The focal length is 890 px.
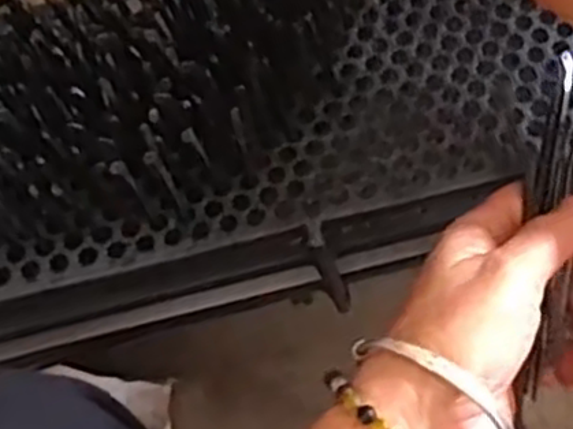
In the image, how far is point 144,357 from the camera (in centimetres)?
76.9

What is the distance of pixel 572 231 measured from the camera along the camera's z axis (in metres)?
0.326

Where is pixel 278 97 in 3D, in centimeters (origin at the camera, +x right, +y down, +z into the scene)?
(-0.3, -5.3, 39.6)

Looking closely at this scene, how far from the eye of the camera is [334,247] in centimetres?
40.1

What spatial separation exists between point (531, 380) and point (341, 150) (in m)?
0.125

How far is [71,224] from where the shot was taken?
0.387 m

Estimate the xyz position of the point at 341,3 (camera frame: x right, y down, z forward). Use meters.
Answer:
(0.027, -0.100, 0.410)

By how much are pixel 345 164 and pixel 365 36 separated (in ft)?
0.220

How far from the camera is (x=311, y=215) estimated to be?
0.372 metres

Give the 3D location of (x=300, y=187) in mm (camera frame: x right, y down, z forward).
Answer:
(7, -12, 381)

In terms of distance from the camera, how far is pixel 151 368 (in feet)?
2.534

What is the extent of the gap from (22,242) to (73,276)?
2.7 cm

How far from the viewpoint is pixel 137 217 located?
0.387 m

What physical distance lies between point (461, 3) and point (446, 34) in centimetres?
1.9

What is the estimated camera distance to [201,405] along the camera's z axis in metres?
0.791

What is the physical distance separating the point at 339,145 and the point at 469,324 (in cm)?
12.1

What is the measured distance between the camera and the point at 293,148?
15.33 inches
